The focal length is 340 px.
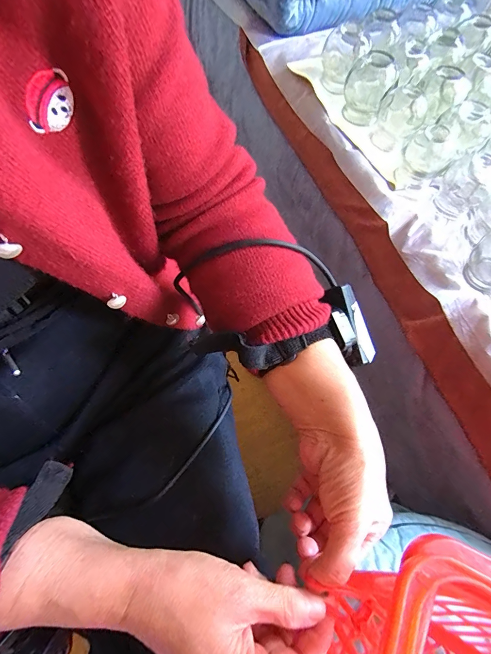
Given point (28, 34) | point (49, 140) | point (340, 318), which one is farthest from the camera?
point (340, 318)

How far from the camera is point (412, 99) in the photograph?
444 mm

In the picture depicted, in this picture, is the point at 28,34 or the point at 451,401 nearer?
the point at 28,34

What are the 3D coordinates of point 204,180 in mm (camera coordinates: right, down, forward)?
(-29, -105, 241)

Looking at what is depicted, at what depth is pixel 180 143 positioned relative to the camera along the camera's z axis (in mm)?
219

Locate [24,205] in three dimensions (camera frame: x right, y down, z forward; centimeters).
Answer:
(-10.3, -5.7, 15.7)

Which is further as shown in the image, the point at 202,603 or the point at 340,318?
the point at 340,318

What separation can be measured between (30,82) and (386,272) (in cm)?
42.0

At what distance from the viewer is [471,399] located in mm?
404

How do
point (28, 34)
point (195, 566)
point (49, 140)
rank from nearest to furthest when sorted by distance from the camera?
point (28, 34)
point (49, 140)
point (195, 566)

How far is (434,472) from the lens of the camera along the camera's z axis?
453mm

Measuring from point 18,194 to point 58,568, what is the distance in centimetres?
21.0

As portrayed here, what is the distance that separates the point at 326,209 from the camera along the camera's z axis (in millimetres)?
528

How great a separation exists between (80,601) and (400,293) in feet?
1.45

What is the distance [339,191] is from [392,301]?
0.585 ft

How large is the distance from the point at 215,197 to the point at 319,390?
0.540 feet

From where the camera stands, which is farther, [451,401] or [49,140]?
[451,401]

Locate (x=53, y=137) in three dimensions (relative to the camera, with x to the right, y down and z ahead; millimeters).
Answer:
(-105, -103, 184)

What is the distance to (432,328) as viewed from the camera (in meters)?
0.42

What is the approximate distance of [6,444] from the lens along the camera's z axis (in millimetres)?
289

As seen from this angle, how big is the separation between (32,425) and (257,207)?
26.8cm

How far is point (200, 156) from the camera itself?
0.23 meters

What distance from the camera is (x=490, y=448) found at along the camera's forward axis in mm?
397
